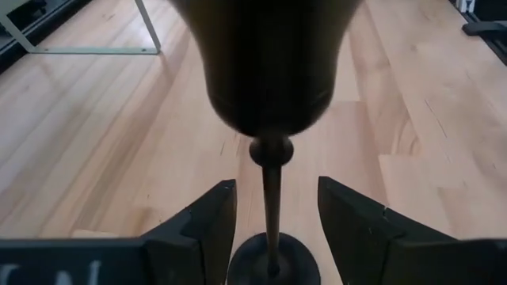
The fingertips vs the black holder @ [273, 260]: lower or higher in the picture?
higher

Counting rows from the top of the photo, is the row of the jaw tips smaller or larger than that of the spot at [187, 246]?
smaller

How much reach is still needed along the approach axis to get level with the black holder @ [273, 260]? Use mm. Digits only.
23

